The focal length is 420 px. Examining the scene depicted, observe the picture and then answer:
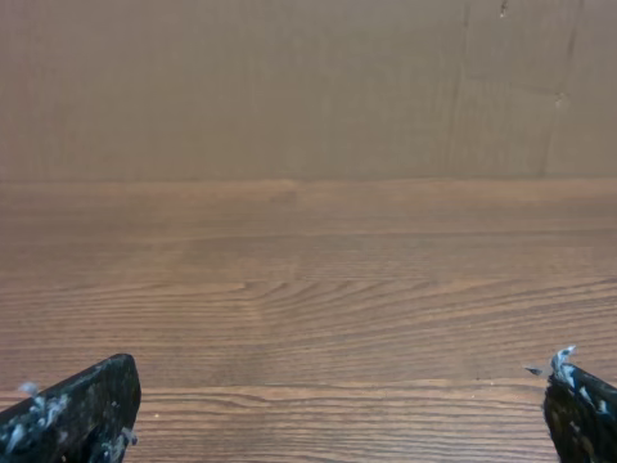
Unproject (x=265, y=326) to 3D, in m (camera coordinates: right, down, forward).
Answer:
(-0.035, 0.080, 0.358)

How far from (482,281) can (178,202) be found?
398 millimetres

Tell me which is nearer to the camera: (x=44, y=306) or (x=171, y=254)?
(x=44, y=306)

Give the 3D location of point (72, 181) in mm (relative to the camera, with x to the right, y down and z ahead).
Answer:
(-348, -74, 653)

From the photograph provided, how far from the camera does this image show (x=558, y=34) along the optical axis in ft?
1.66

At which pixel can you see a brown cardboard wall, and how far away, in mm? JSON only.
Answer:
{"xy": [320, 77], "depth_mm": 556}

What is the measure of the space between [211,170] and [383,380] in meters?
0.43

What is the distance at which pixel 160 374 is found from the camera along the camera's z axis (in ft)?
1.05

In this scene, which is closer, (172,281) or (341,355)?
(341,355)

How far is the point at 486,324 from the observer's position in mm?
340

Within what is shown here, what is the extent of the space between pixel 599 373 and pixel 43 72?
707 mm

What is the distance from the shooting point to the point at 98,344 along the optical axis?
35.2 cm

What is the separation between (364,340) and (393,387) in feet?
0.17

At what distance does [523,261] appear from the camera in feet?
1.36

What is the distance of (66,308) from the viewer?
394mm

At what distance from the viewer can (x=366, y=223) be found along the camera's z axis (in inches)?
19.74

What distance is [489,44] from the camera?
520mm

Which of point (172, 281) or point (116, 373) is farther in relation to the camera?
point (172, 281)
